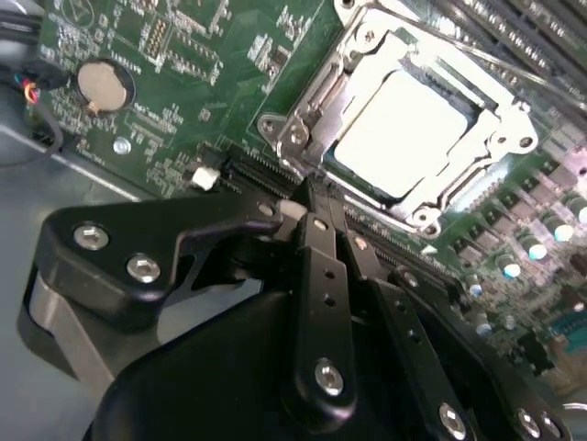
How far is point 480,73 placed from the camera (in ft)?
0.453

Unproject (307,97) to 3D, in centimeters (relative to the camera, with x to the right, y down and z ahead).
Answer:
(0.6, -4.8, 14.5)

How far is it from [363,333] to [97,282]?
0.195 ft

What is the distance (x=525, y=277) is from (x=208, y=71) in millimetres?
188

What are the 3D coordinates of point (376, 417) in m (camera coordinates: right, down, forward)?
(0.016, 0.037, 0.068)

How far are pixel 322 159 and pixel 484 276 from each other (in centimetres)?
11.2

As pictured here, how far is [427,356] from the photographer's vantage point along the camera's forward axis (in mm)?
78

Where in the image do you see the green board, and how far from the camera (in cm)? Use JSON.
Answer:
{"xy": [184, 92], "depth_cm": 15.2}

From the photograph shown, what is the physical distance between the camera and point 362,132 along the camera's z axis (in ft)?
0.485

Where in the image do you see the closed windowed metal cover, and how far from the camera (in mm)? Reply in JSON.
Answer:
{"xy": [362, 55], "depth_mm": 135}

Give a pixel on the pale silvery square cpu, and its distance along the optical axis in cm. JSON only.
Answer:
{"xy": [399, 129], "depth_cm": 14.5}

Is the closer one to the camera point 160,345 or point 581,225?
point 160,345

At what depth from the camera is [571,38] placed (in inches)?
5.09

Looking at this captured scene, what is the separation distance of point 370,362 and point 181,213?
0.056m

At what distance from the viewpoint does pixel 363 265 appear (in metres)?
0.111

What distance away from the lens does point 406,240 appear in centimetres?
18.4

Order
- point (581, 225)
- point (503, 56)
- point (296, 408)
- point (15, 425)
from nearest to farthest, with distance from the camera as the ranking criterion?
point (296, 408) < point (503, 56) < point (581, 225) < point (15, 425)

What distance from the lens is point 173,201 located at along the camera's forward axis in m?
0.094

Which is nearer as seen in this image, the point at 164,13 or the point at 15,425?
the point at 164,13

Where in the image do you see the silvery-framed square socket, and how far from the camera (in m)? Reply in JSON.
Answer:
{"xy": [417, 114], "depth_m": 0.141}

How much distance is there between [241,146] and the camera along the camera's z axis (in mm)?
164
